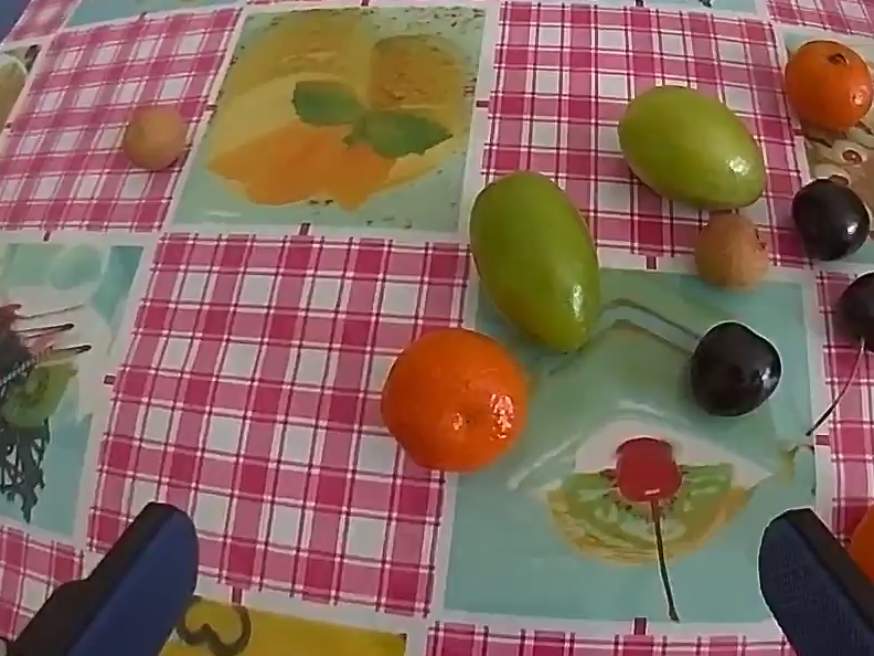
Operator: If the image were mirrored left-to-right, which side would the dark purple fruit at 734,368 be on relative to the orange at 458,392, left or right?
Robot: Left.
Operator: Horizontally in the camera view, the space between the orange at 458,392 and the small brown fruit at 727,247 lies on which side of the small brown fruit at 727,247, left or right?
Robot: Left.
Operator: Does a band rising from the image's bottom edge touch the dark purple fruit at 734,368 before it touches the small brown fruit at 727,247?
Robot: Yes.
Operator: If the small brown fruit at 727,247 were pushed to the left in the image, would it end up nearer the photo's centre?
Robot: Yes.
